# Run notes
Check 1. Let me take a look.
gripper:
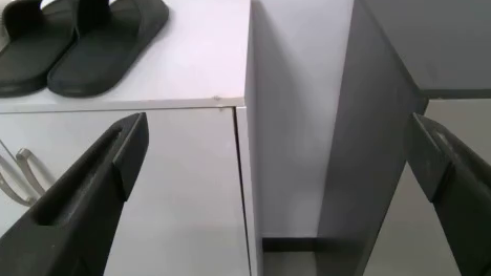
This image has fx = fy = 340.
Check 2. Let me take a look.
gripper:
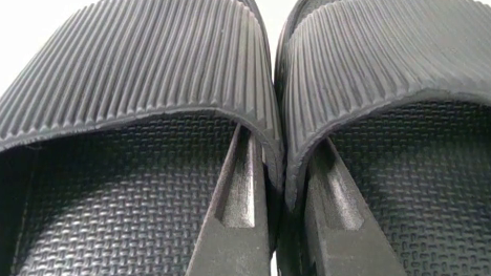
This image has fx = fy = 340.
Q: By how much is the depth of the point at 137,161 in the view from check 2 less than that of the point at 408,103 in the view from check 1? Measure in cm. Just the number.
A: 30.7
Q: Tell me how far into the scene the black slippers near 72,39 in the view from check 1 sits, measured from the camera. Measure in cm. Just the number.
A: 45.4
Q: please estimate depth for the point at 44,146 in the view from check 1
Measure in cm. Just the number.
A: 44.7
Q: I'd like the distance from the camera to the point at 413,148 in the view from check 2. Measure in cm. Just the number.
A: 11.7
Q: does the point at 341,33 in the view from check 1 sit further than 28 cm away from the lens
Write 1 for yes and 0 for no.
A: 1
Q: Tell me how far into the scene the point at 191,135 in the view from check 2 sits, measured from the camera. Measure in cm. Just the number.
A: 12.1
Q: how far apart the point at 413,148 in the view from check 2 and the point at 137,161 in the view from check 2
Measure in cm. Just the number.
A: 9.3
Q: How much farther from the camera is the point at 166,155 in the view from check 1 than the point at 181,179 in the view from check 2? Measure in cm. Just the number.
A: 34.6
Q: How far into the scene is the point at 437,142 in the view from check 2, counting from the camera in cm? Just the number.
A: 12.2
